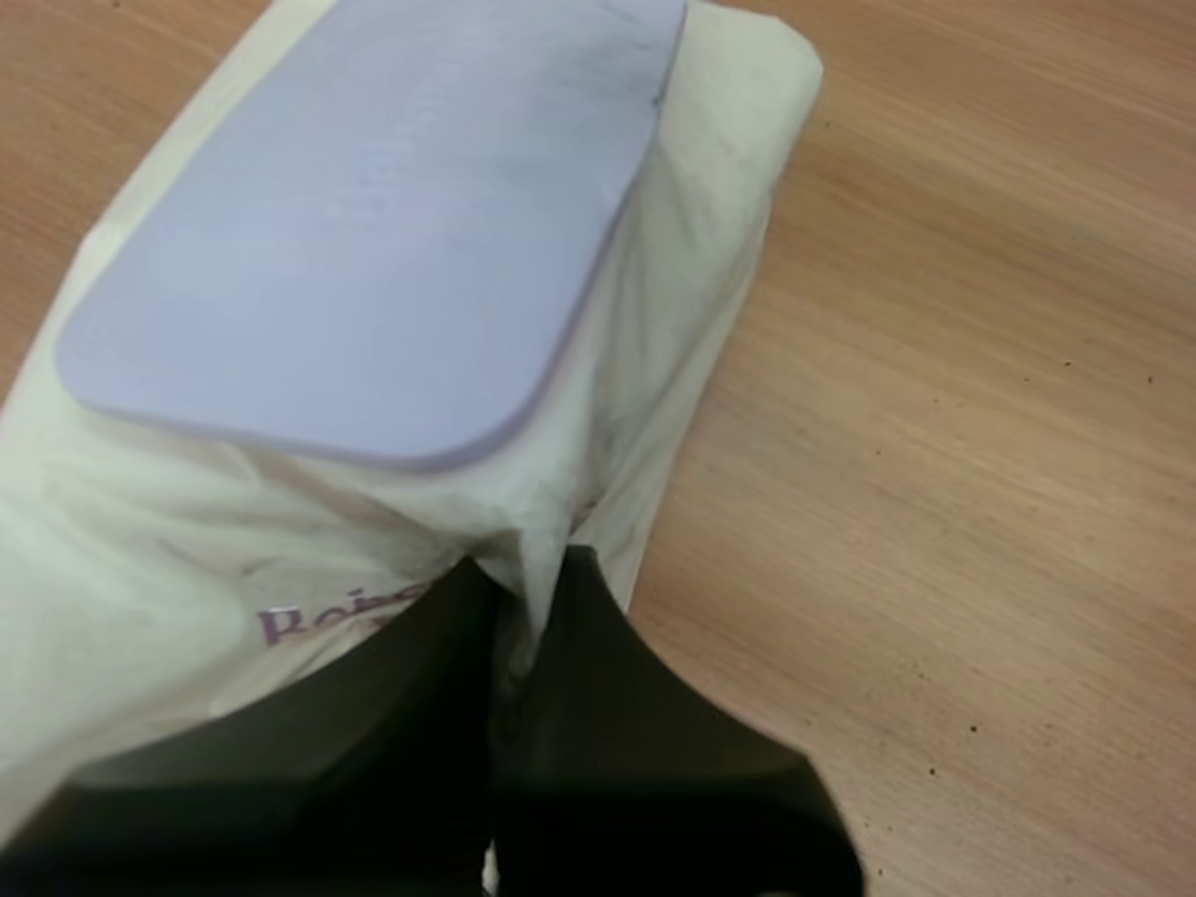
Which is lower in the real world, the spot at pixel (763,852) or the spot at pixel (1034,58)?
the spot at pixel (1034,58)
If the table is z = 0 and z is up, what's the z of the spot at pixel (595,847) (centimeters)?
approx. 10.8 cm
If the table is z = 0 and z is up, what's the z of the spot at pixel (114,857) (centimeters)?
approx. 11.0 cm
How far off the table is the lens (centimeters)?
approx. 16.3 cm
